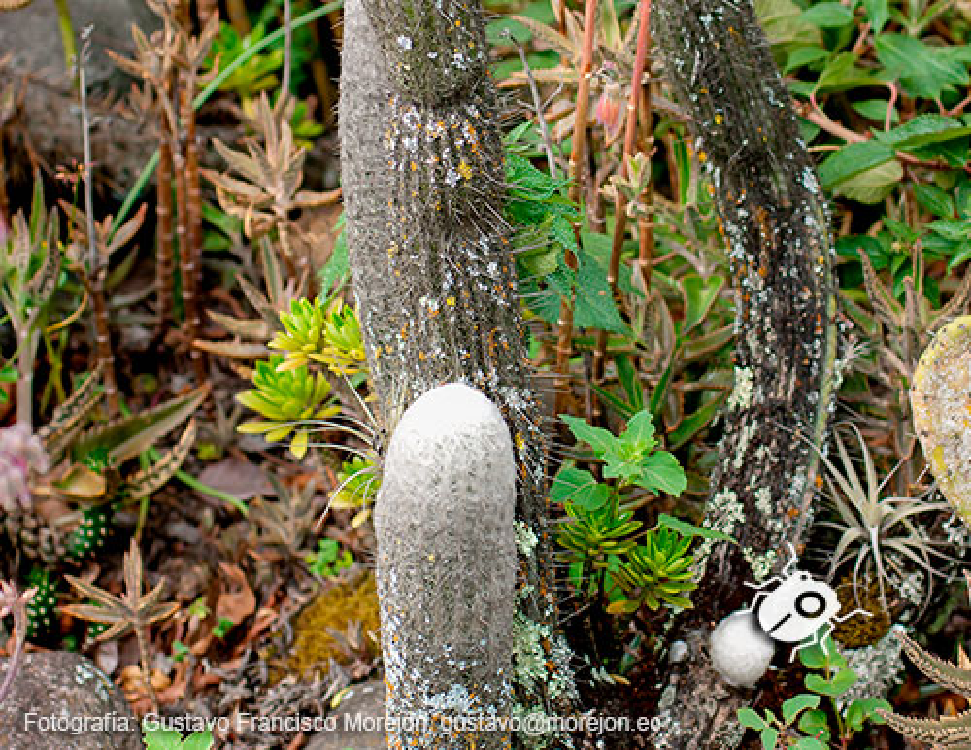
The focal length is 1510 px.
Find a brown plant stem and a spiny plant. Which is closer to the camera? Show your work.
Brown plant stem: at (164, 230), depth ≈ 100.4 cm
Spiny plant: at (876, 523), depth ≈ 78.9 cm
Depths: 78.9 < 100.4
Closer: spiny plant
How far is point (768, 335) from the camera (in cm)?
77.5
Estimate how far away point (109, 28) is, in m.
1.136
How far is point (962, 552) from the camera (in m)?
0.785
